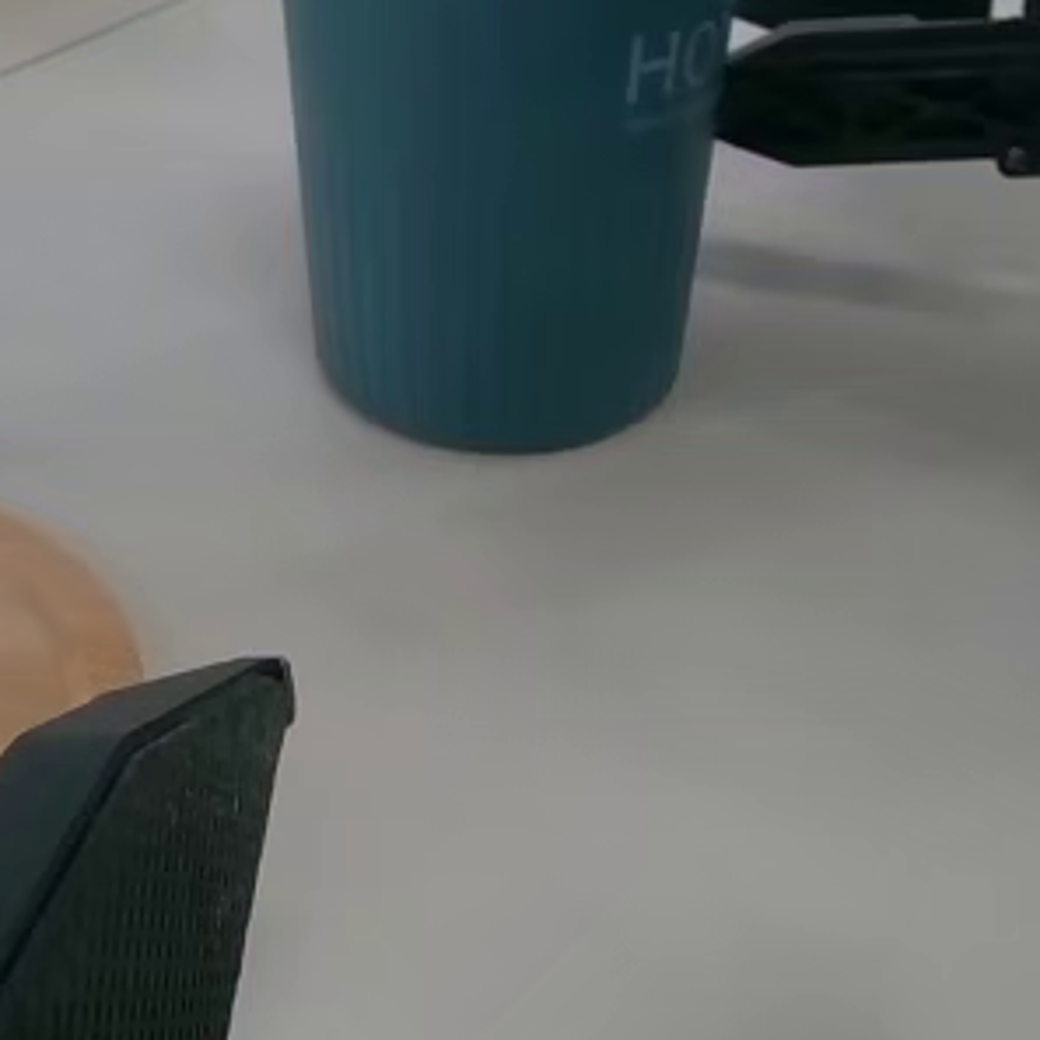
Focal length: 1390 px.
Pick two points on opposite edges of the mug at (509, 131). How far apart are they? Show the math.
Physical size ≈ 7.5 cm
Opposite edges: (295, 131), (712, 131)
Apparent size = 712 − 295 = 417 px
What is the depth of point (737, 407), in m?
0.291
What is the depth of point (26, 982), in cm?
6.3
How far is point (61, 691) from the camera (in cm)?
20.6
